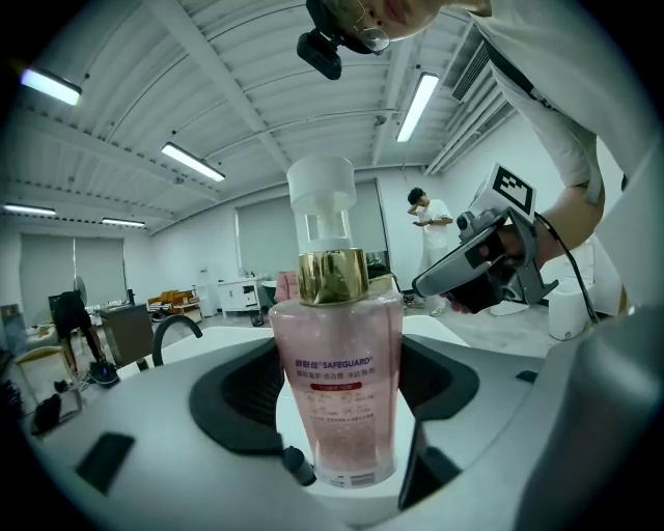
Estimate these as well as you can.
[INFO] depth reading for the spot at pixel (220, 220): 11 feet
[INFO] the spot at pixel (362, 247) / the spot at pixel (383, 272) distance: 5 feet
[INFO] measured depth of the spot at pixel (362, 247): 11 feet
[INFO] depth reading for the spot at pixel (383, 272): 6 feet
[INFO] the spot at pixel (201, 292) or the spot at pixel (375, 149) farther away: the spot at pixel (201, 292)
[INFO] the spot at pixel (204, 256) observed depth: 11 feet
[INFO] the spot at pixel (204, 256) to the spot at pixel (375, 149) straight line: 15 feet
[INFO] range the spot at pixel (220, 220) to the spot at pixel (231, 233): 2 feet
